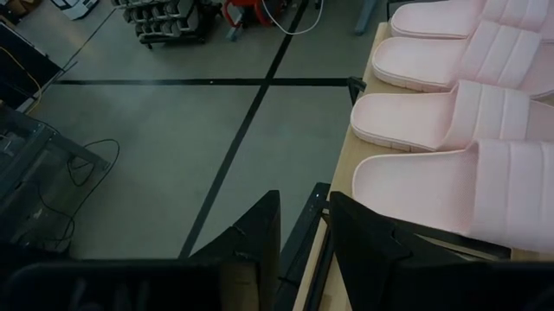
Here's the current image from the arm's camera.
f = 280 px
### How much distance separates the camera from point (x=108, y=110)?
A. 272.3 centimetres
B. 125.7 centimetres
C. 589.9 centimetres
A

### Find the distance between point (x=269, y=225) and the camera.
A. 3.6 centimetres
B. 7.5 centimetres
B

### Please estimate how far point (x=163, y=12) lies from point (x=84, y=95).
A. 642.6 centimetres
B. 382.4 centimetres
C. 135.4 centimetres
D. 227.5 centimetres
C

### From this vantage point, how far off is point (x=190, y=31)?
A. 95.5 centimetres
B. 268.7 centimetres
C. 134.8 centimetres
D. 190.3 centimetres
B

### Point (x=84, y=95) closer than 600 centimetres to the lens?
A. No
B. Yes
B

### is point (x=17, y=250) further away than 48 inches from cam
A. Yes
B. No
A

